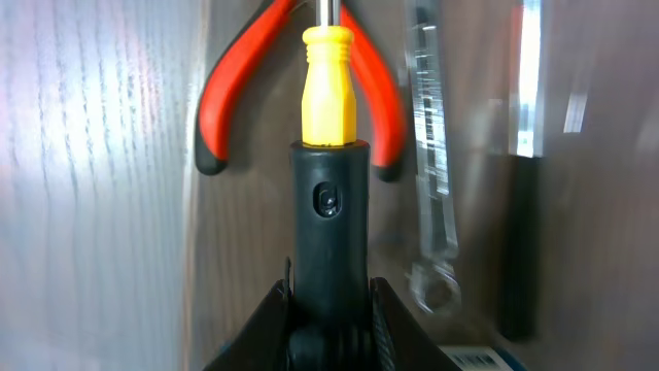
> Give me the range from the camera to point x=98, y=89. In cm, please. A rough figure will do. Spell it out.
Thirteen centimetres.
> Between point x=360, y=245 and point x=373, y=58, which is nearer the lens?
Point x=360, y=245.
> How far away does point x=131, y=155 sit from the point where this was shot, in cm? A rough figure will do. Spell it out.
Fourteen centimetres.
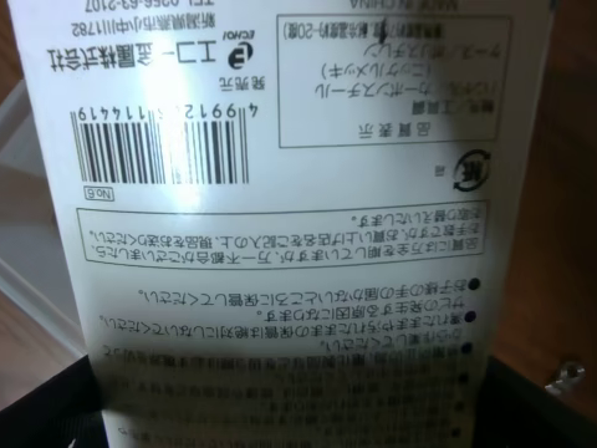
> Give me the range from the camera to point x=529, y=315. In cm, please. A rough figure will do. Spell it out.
Thirty-four centimetres.
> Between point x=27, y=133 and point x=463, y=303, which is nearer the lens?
Point x=463, y=303.
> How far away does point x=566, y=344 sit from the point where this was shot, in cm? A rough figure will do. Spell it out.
Thirty-four centimetres.
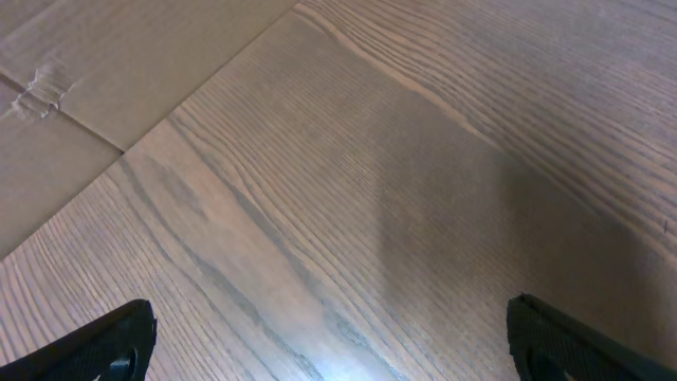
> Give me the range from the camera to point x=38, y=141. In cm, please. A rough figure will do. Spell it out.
Thirty-one centimetres.
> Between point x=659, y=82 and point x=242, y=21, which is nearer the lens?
Point x=659, y=82.
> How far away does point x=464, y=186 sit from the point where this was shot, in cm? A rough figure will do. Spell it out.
Twenty-nine centimetres.
